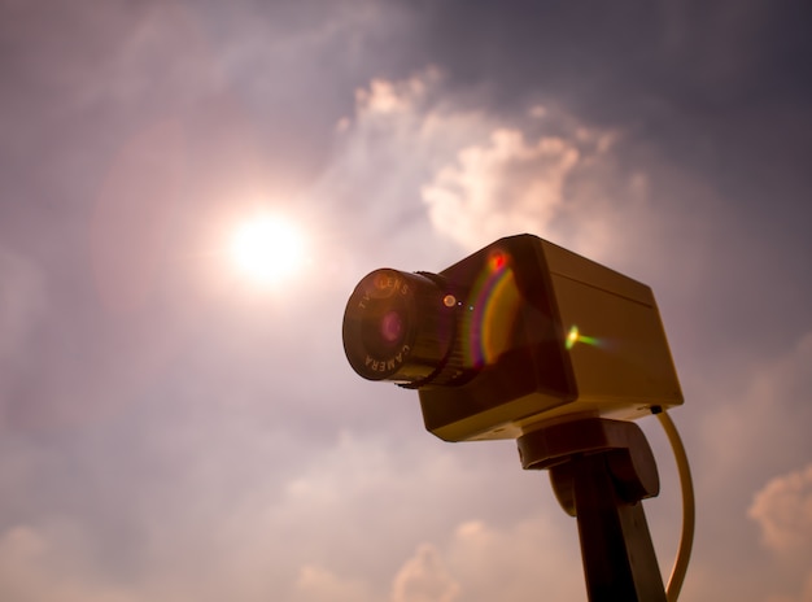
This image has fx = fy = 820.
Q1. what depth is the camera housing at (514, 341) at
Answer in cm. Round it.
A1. about 30 centimetres

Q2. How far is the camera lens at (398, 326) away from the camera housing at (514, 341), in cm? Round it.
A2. about 4 centimetres

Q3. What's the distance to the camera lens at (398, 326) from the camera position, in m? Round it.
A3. about 0.30 metres

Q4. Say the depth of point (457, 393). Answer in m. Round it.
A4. about 0.31 metres

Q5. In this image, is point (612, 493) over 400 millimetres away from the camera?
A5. no

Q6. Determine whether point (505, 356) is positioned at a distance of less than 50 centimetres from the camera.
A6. yes

